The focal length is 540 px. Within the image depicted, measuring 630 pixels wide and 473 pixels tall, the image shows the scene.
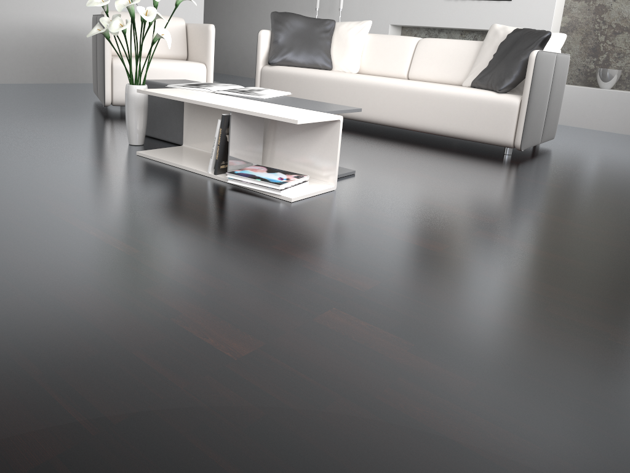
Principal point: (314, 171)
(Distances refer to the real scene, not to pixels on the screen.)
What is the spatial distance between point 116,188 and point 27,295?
0.88 metres

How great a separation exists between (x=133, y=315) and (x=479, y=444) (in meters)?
0.72

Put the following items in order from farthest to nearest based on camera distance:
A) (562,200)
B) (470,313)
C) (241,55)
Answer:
(241,55) > (562,200) > (470,313)

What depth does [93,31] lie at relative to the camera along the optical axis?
250 centimetres

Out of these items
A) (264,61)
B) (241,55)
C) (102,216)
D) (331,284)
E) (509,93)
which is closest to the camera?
(331,284)

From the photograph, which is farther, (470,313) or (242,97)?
(242,97)

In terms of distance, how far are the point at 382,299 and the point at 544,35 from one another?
256 centimetres

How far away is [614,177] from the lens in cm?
303

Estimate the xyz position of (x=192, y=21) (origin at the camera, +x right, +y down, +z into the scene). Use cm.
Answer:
(-143, -175, 632)

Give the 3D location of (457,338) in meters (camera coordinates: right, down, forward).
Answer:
(0.31, 0.36, 1.18)

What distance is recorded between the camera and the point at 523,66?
3.34m

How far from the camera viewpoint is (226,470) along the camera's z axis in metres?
0.77

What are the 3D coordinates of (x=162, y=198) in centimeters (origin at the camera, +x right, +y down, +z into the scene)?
(-55, 10, 197)

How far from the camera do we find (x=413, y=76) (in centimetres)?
428

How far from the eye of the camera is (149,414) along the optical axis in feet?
2.84

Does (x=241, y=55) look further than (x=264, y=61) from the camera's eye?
Yes

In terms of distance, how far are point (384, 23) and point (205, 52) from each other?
10.3 ft

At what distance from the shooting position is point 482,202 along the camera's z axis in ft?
7.50

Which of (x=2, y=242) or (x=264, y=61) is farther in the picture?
(x=264, y=61)

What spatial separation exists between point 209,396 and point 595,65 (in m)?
5.54

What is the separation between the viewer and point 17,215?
5.50 feet

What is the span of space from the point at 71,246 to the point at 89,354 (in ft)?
1.82

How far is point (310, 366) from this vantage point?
103 cm
